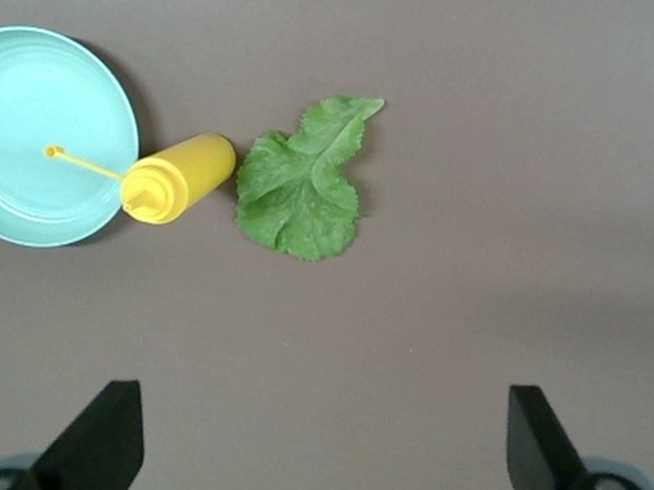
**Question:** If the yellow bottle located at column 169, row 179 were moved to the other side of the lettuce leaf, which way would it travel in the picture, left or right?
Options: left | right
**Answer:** right

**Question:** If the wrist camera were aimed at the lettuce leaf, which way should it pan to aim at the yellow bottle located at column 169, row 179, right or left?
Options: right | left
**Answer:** left

